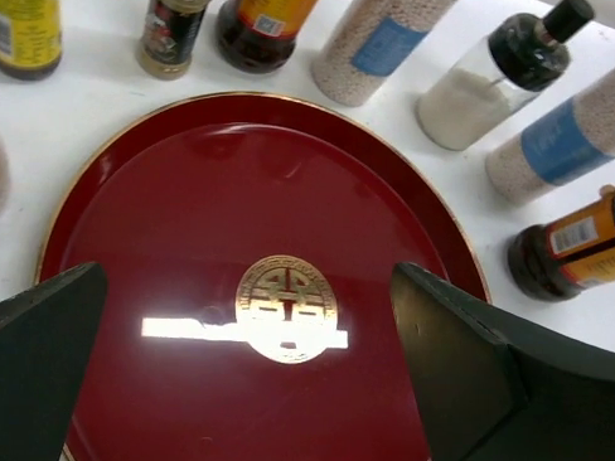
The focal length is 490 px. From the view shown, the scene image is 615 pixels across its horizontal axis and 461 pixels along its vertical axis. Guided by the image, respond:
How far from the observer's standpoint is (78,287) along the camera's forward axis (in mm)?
127

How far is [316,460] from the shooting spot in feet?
0.958

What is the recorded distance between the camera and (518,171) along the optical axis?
1.432ft

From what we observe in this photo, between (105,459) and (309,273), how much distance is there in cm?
16.5

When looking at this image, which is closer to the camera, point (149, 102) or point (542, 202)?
point (149, 102)

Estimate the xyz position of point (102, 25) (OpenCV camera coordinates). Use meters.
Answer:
(-0.150, -0.150, 0.342)

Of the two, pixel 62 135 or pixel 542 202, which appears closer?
pixel 62 135

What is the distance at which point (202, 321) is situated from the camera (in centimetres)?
29.2

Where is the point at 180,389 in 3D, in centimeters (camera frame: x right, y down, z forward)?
(-7.1, 9.0, 27.2)

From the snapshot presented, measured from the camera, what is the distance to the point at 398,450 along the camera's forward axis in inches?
12.48

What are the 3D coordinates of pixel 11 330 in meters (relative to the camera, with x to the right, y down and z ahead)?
(-0.059, 0.020, 0.093)

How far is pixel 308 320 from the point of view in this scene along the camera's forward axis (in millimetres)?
323

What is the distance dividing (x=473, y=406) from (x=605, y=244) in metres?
0.316

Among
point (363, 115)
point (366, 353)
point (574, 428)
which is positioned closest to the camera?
point (574, 428)

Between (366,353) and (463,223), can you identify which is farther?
(463,223)

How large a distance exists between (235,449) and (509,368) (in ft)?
0.750

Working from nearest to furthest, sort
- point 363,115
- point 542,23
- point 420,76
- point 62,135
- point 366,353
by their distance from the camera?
point 62,135 < point 366,353 < point 542,23 < point 363,115 < point 420,76

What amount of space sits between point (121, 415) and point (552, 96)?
542mm

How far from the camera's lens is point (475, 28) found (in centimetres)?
55.1

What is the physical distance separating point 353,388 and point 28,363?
9.76 inches

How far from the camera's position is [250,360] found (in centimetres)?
29.6

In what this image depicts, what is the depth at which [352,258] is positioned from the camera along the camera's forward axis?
1.170ft

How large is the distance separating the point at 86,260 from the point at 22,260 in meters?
0.034
